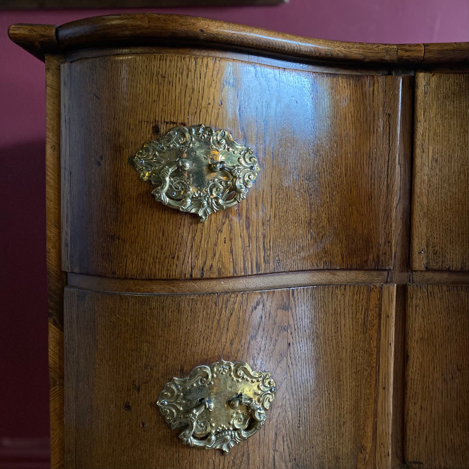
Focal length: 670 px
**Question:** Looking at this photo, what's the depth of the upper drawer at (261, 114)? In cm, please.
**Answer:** 68.2

